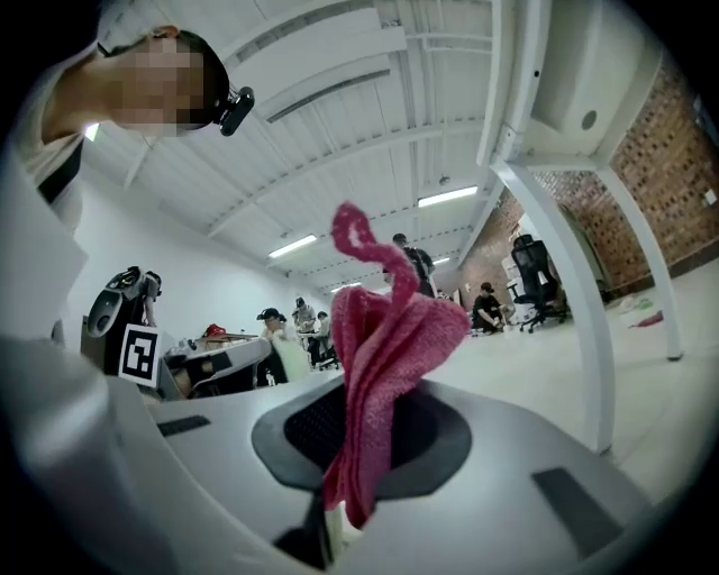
**Question:** What depth would a depth sensor at the camera report for pixel x=227, y=222?
1) 36 cm
2) 69 cm
3) 131 cm
4) 250 cm
**Answer:** 4) 250 cm

**Question:** Which is closer: pixel x=445, y=288, pixel x=251, y=210?
1) pixel x=251, y=210
2) pixel x=445, y=288
**Answer:** 1) pixel x=251, y=210

**Question:** What's the range from the camera to pixel x=327, y=186?
1) 260 cm
2) 127 cm
**Answer:** 1) 260 cm

**Question:** Which of pixel x=369, y=282 and pixel x=440, y=182 is at the front, depth-wise?
1) pixel x=369, y=282
2) pixel x=440, y=182
**Answer:** 2) pixel x=440, y=182

**Question:** What is the Euclidean distance between pixel x=440, y=182 and pixel x=229, y=261?
1) 440 cm
2) 273 cm
3) 169 cm
4) 710 cm
**Answer:** 1) 440 cm

**Question:** So how far away from us is pixel x=229, y=261 in this picture?
1) 309 cm
2) 165 cm
**Answer:** 1) 309 cm

**Question:** Find the distance between pixel x=251, y=210 and pixel x=445, y=288.
1) 141 cm
2) 1365 cm
3) 300 cm
4) 640 cm
**Answer:** 4) 640 cm

